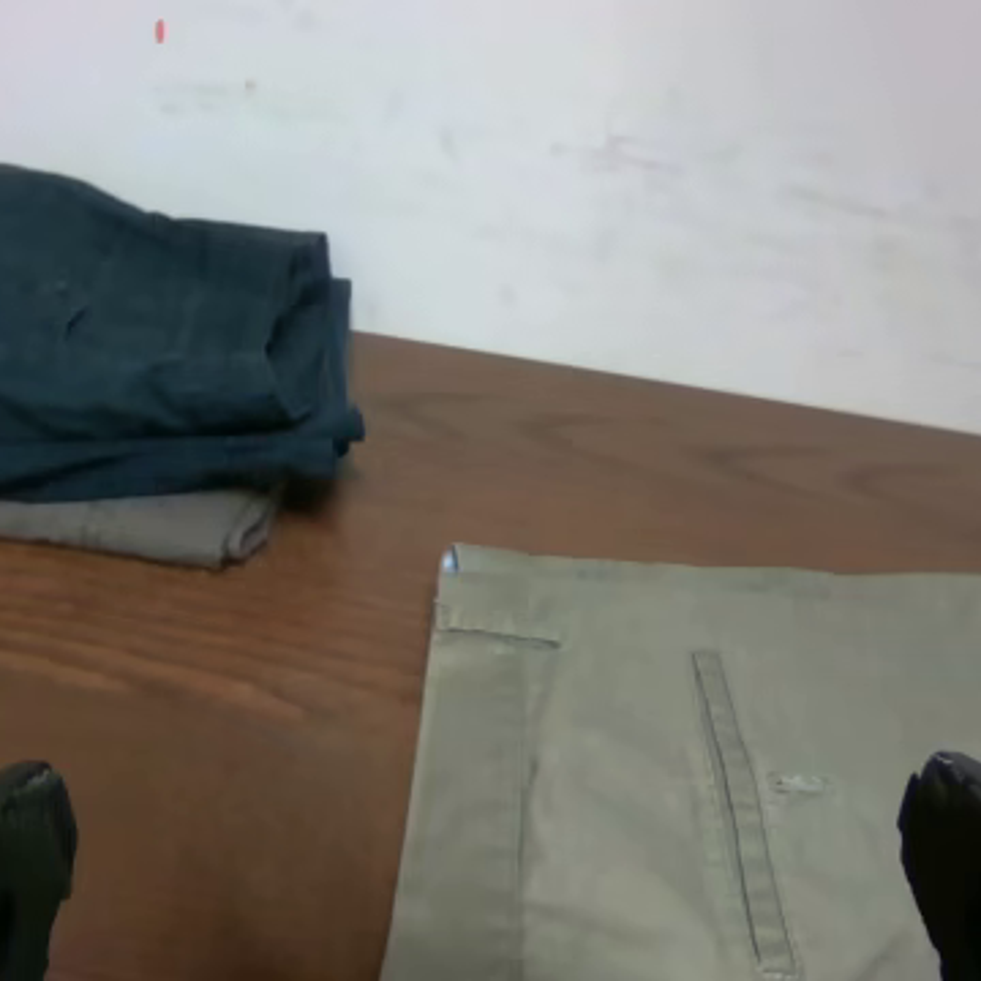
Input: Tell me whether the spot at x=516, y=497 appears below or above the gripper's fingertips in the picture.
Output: above
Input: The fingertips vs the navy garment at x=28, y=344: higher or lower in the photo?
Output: lower
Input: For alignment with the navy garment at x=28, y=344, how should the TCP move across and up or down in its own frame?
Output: 21.9 centimeters left; 4.8 centimeters down
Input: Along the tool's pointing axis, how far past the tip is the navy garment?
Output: 33.3 centimeters
